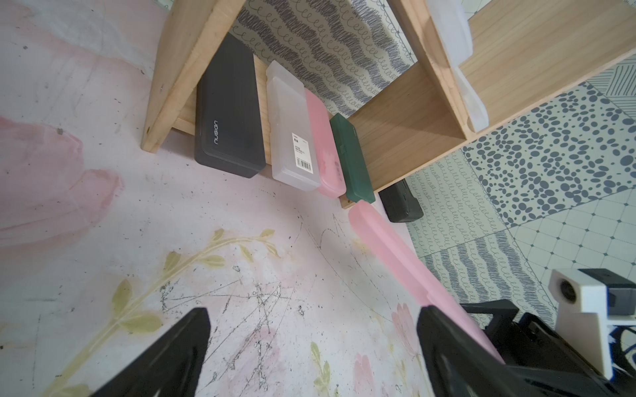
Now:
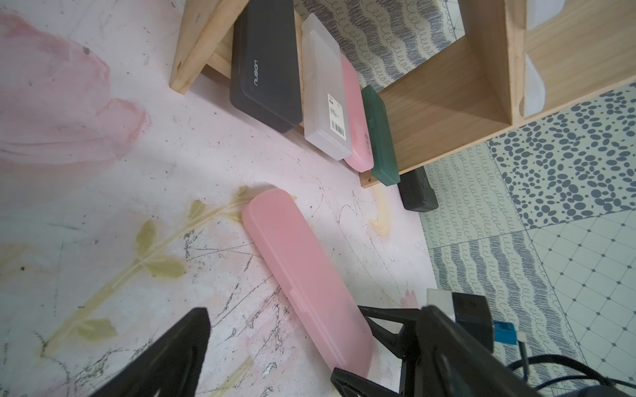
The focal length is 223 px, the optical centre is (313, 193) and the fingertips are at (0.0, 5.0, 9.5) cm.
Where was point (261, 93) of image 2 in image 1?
[222, 149]
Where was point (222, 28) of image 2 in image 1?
[181, 99]
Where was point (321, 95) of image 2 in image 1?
[284, 136]
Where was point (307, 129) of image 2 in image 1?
[274, 169]
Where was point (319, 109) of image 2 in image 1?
[283, 150]
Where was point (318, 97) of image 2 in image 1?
[281, 139]
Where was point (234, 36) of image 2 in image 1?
[197, 99]
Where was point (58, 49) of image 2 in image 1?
[33, 135]
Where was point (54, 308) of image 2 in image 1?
[32, 380]
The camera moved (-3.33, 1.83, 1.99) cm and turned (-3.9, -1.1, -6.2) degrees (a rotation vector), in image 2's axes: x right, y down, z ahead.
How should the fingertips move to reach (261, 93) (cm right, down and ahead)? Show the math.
In image 1: (222, 149)
Lens distortion: small, but non-square pixels can throw off triangulation
Depth ≈ 19.2 cm
Right of the camera ≈ -4.5 cm
Down from the camera ≈ -8.0 cm
From the fingertips = (right, down, depth) - fingertips = (-4.5, -8.0, 19.2) - (0.0, 5.0, 9.5) = (-4.5, -13.0, 9.7) cm
Between the fingers? no
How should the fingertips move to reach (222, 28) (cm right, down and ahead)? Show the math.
In image 1: (181, 99)
Lens distortion: small, but non-square pixels can throw off triangulation
Depth ≈ 18.1 cm
Right of the camera ≈ -7.4 cm
Down from the camera ≈ -12.5 cm
From the fingertips = (right, down, depth) - fingertips = (-7.4, -12.5, 18.1) - (0.0, 5.0, 9.5) = (-7.4, -17.5, 8.6) cm
Between the fingers? no
